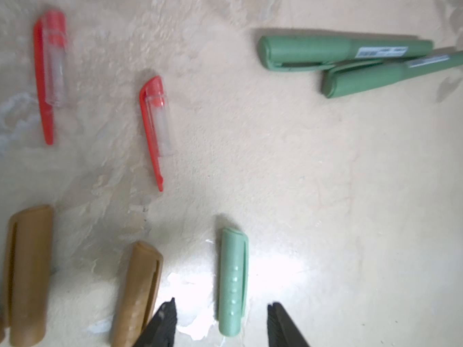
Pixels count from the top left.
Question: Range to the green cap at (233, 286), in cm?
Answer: 12.9 cm

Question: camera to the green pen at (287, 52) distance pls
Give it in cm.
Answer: 12.6 cm

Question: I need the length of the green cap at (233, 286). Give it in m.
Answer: 0.058 m

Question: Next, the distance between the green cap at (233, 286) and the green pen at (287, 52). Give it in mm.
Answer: 125 mm

